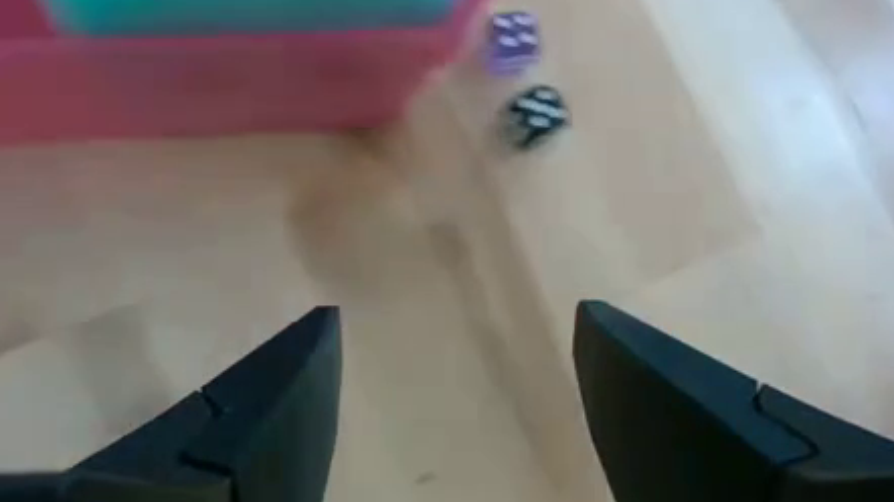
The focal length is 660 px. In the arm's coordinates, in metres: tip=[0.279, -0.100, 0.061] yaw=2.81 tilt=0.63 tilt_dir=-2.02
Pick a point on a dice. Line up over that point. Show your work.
Dice: at (537, 118)
Where the gripper would land: (425, 368)
Offset right in the image ~ 0.032 m
Offset up in the image ~ 0.070 m
Image right, in the arm's axes = (cos(yaw), sin(yaw)) = (cos(2.81), sin(2.81)) = (-0.946, 0.326)
Image up, in the arm's axes = (-sin(yaw), cos(yaw)) = (-0.326, -0.946)
Move = offset right * image right + offset up * image up = 0.032 * (-0.946, 0.326) + 0.070 * (-0.326, -0.946) = (-0.053, -0.056) m
Target = tip + move = (0.279, -0.100) + (-0.053, -0.056) = (0.226, -0.156) m
Distance to move = sqrt((-0.053)**2 + (-0.056)**2) = 0.077 m
Lined up before moving (within 0.02 m)? 0.077 >= 0.02, so no
